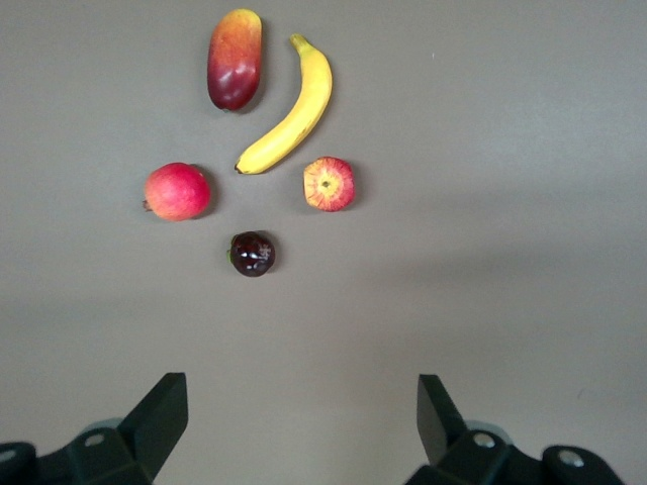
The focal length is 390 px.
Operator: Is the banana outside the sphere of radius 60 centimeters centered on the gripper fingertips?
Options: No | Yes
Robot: No
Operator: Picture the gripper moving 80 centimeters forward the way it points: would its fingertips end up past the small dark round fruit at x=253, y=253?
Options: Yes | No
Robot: Yes
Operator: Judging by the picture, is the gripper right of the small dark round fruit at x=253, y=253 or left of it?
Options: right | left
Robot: right
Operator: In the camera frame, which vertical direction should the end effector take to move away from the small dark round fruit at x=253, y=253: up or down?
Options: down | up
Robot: down
